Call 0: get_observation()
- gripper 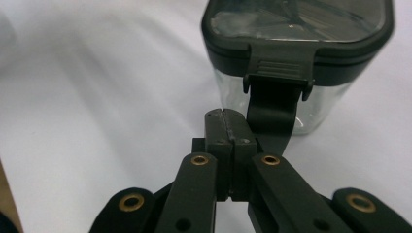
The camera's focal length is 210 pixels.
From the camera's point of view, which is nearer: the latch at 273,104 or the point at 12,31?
latch at 273,104
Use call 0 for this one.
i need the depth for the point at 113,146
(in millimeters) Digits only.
172
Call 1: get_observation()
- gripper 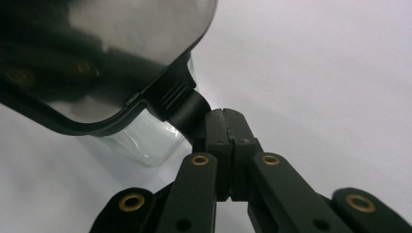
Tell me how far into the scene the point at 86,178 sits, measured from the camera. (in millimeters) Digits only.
162
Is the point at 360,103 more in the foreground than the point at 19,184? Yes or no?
Yes.
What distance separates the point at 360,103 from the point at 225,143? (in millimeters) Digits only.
123
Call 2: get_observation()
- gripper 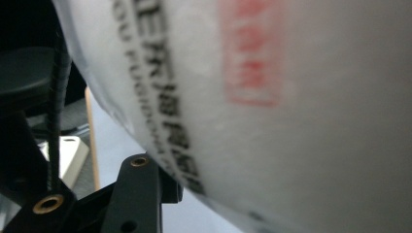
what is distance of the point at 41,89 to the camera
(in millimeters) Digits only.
176
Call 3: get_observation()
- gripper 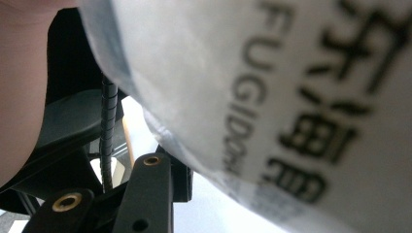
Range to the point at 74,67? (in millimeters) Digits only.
270
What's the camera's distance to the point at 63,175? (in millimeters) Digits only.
262
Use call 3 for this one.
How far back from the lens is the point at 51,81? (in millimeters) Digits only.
265
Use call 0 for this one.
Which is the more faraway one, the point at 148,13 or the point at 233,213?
point at 148,13
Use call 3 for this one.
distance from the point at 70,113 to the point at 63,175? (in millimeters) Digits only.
81
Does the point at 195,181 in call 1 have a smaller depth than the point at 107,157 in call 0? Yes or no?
Yes.
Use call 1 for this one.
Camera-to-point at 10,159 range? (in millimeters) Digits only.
182
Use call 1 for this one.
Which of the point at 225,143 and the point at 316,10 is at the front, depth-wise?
point at 225,143
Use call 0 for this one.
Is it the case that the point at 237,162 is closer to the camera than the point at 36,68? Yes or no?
Yes.
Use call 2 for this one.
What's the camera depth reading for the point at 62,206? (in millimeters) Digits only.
66
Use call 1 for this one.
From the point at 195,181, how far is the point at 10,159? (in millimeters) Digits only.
207
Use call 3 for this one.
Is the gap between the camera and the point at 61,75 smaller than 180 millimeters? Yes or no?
No.
